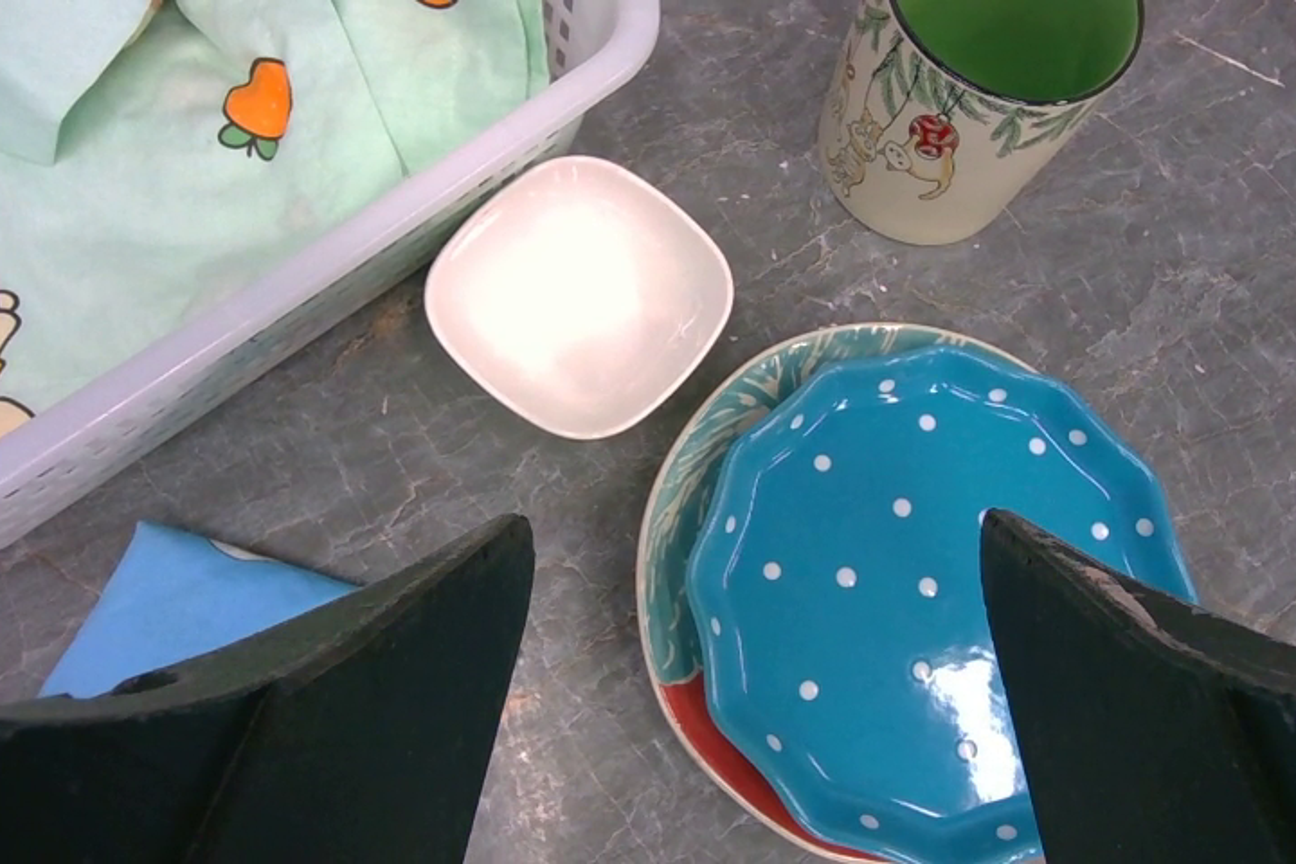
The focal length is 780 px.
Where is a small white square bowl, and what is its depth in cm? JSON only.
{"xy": [578, 294], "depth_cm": 31.9}
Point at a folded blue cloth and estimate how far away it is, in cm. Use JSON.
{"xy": [186, 603], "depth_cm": 28.0}
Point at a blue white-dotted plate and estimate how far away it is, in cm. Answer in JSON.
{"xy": [924, 576], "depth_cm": 30.9}
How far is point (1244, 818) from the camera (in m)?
0.067
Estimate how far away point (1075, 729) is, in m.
0.103
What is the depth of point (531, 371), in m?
0.306
